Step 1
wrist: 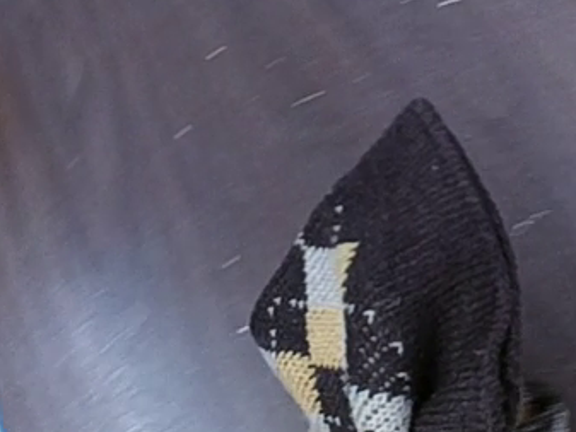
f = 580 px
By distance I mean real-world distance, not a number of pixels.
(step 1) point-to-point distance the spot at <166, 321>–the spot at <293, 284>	128 mm
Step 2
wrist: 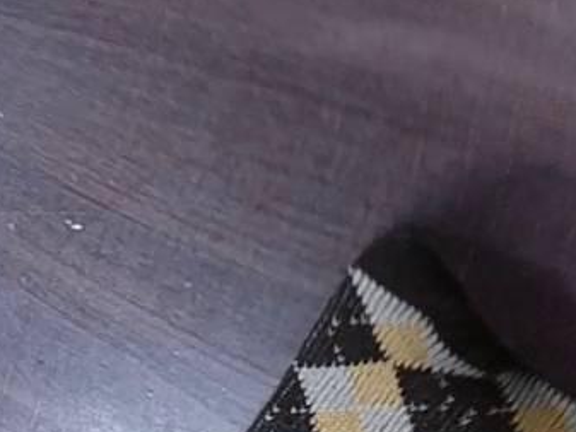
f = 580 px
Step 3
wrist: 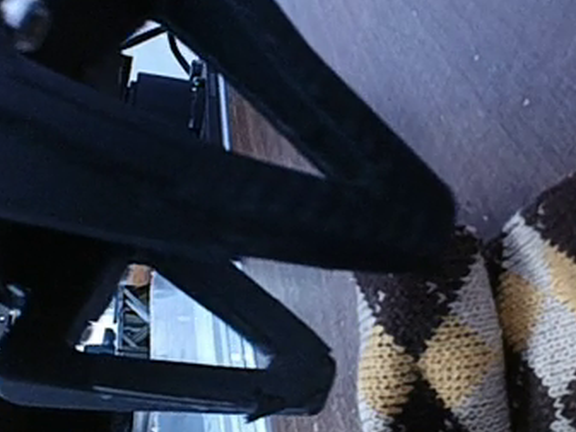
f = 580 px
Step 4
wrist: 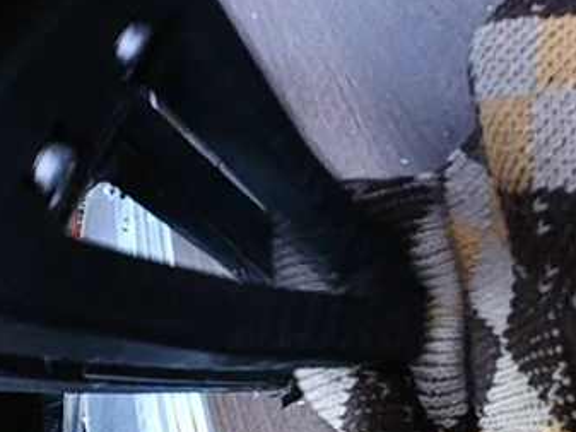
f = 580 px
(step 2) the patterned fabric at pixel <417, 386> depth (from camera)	132 mm
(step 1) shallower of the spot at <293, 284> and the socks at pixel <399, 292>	the socks at pixel <399, 292>
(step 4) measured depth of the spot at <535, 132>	68 mm
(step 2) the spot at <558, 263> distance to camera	131 mm
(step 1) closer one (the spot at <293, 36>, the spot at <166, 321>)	the spot at <166, 321>
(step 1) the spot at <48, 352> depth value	237 mm
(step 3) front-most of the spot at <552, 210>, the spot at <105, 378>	the spot at <552, 210>
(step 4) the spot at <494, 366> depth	84 mm
